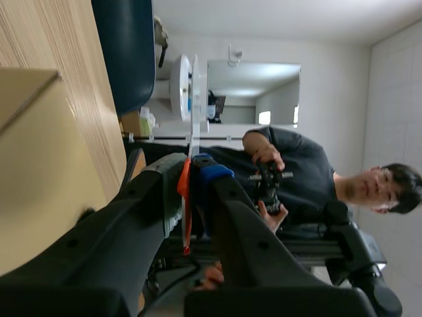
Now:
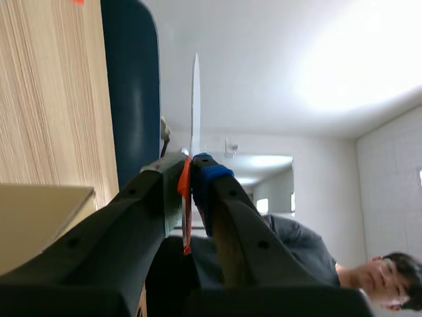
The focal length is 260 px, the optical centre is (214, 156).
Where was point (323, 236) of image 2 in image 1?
[324, 146]
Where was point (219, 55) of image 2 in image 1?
out of view
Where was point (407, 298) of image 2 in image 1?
[396, 202]
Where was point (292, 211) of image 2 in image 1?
[294, 122]
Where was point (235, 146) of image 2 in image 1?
[239, 54]
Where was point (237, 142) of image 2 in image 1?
[242, 48]
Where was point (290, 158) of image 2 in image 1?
[298, 67]
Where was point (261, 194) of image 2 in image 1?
[264, 106]
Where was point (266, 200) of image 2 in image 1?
[268, 113]
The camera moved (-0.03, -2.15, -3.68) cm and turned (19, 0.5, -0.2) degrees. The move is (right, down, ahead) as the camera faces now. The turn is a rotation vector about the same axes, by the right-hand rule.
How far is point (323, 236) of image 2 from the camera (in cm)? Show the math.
In image 1: (324, 146)
Lens distortion: small
With the camera's turn undone = (324, 146) rotated by (-19, -0.5, 0.2) degrees = (326, 235)
Shift in x = 326 - 323 = 3 px, too small to triangulate
Depth: about 247.4 cm
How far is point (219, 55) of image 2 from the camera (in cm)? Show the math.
In image 1: out of view, so can't triangulate
Depth: about 150.5 cm
